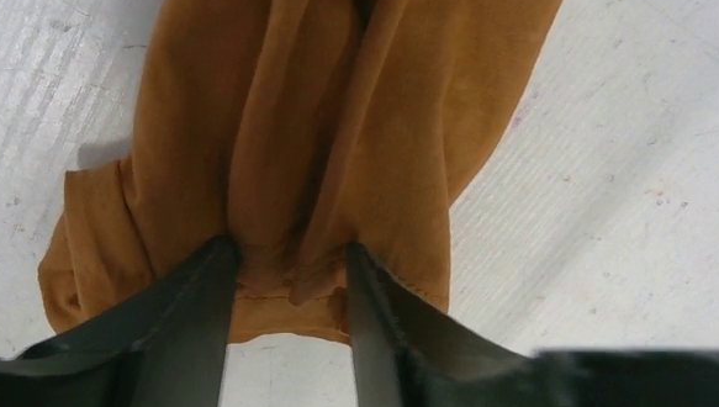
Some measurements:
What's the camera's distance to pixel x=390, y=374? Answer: The distance from the camera to pixel x=390, y=374 is 72 millimetres.
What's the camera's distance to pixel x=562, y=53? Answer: The distance from the camera to pixel x=562, y=53 is 158 millimetres.
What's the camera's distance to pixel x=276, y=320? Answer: The distance from the camera to pixel x=276, y=320 is 151 millimetres.
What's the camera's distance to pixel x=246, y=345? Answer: The distance from the camera to pixel x=246, y=345 is 180 millimetres.
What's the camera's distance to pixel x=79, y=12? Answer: The distance from the camera to pixel x=79, y=12 is 117 millimetres.
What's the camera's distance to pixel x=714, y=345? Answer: The distance from the camera to pixel x=714, y=345 is 253 millimetres.
